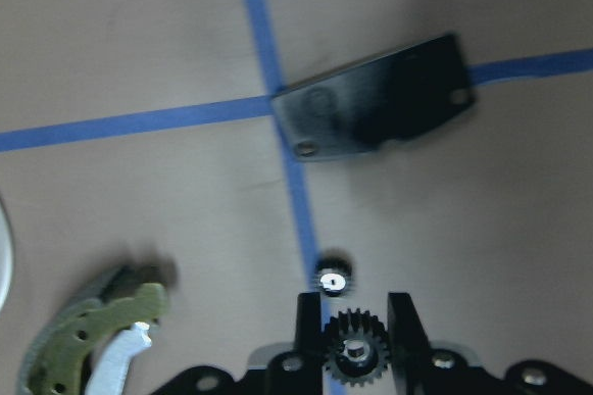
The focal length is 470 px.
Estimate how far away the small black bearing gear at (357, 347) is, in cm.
13.3
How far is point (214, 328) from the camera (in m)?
0.27
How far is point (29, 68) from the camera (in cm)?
23.4
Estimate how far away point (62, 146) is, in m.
0.24
